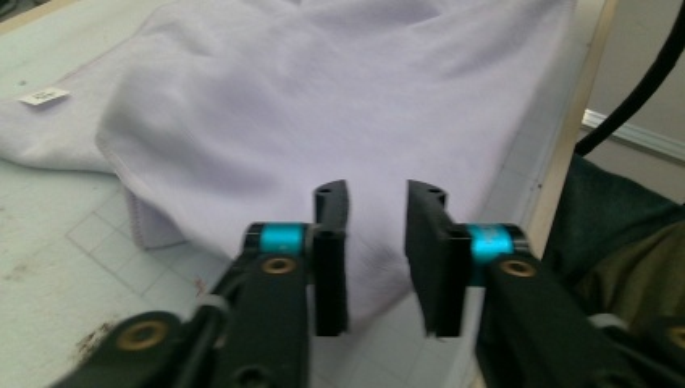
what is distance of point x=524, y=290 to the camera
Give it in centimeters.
6.2
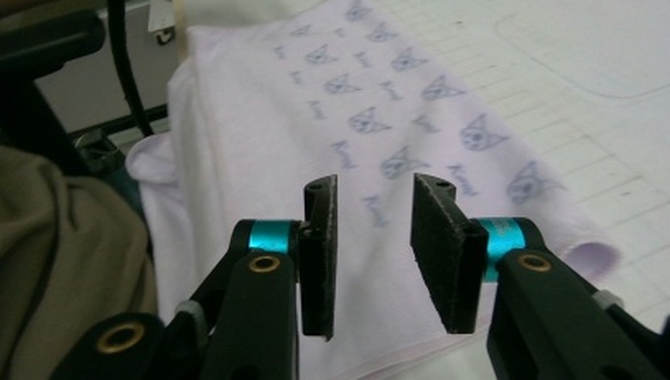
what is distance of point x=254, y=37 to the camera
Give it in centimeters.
38.4
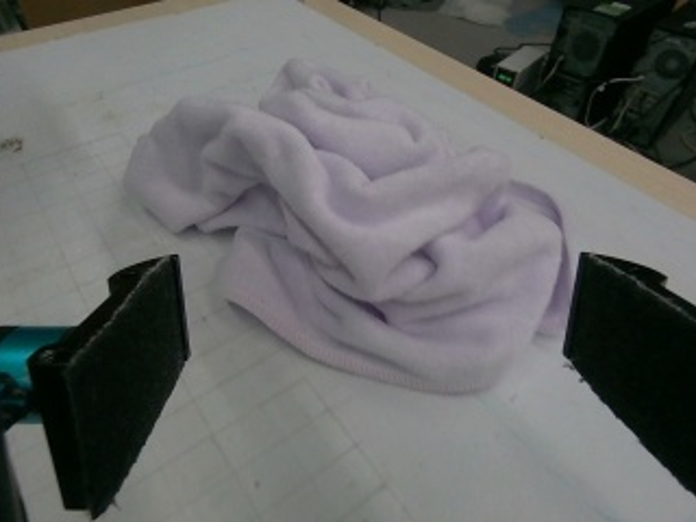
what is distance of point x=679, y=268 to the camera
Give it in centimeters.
28.5
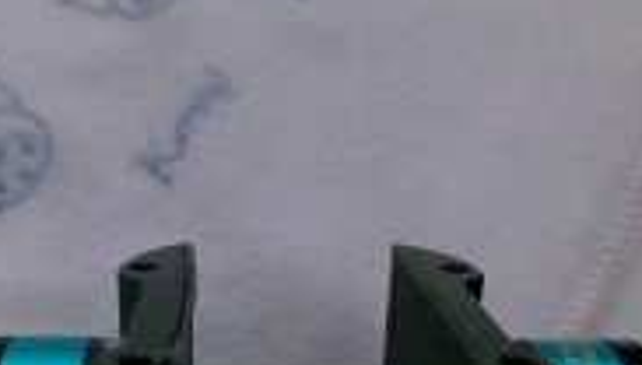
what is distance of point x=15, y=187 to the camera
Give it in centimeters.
13.8
